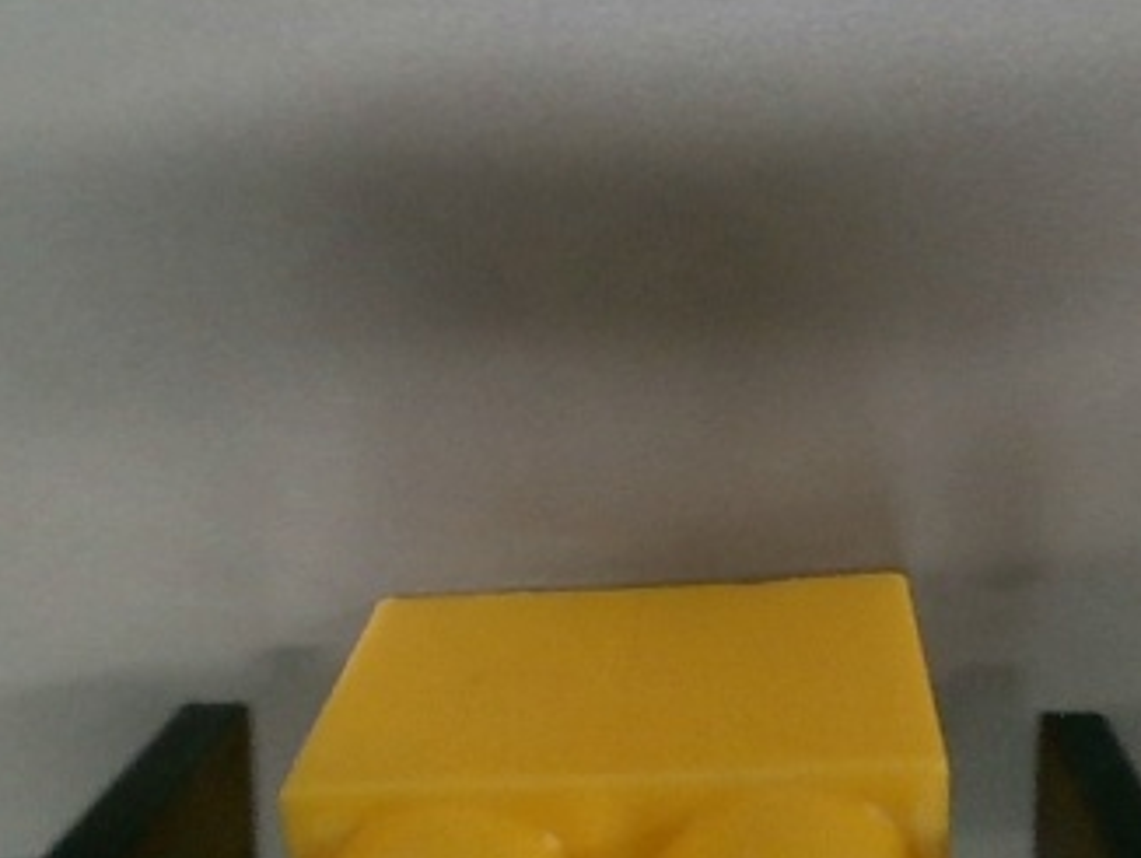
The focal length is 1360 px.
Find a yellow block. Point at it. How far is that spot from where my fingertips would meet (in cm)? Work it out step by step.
Where the fingertips would meet: pixel (650, 741), depth ≈ 16.4 cm
Yellow block: pixel (635, 817), depth ≈ 11.5 cm
Ahead = object depth - fingertip depth = 11.5 - 16.4 = -4.9 cm
Right of the fingertips ≈ 0.2 cm
Down from the fingertips ≈ -1.2 cm
Straight-line distance = sqrt(ahead^2 + right^2 + down^2) = sqrt((-4.9)^2 + 0.2^2 + (-1.2)^2) = 5.0 cm
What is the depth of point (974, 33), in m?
0.14
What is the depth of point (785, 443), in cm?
14.7
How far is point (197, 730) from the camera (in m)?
0.14
